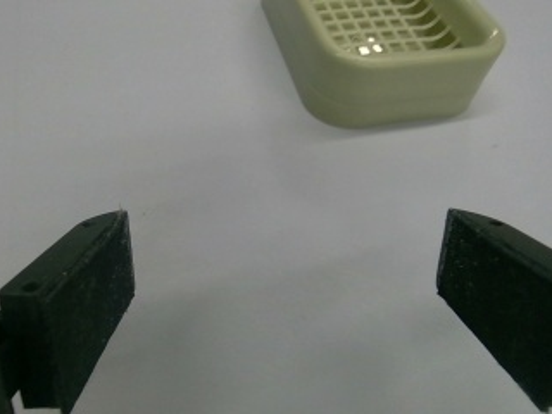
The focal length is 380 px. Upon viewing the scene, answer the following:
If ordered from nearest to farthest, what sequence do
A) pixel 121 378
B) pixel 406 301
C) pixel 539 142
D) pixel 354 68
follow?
pixel 121 378
pixel 406 301
pixel 354 68
pixel 539 142

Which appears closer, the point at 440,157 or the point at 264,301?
the point at 264,301

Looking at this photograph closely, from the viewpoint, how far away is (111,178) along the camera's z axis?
0.143m

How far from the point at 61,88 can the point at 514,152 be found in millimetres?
210

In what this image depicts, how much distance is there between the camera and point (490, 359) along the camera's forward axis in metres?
0.122

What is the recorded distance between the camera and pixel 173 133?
6.29 inches

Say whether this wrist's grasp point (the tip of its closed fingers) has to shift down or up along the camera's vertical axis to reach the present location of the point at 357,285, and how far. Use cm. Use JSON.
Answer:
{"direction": "down", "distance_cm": 1.9}

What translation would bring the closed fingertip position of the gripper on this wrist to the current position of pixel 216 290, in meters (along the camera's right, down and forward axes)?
(-0.021, 0.020, 0.010)

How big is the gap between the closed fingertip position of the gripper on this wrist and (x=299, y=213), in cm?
3.2

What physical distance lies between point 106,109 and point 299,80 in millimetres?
90

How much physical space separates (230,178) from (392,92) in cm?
7.8

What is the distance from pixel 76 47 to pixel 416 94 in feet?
0.550

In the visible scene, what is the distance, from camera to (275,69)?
191mm

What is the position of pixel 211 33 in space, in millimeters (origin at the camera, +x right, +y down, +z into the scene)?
(-36, -95, 203)

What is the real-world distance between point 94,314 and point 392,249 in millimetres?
104

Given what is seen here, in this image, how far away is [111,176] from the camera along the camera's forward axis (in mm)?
144

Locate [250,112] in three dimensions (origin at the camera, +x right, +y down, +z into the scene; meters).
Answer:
(-0.012, -0.043, 0.172)

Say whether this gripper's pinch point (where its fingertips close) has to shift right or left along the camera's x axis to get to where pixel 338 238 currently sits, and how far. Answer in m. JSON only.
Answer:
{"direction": "right", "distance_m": 0.022}

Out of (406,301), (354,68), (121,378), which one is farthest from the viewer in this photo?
(354,68)

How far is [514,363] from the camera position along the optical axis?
0.076 metres

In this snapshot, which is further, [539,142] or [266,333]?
[539,142]

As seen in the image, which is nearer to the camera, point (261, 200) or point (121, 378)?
point (121, 378)

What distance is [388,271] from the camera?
0.443 feet

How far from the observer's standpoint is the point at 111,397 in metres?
0.102

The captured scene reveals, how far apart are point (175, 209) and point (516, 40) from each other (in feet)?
0.736

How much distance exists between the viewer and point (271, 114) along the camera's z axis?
173mm

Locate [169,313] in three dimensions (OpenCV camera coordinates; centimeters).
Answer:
(-3.4, 3.4, 11.8)
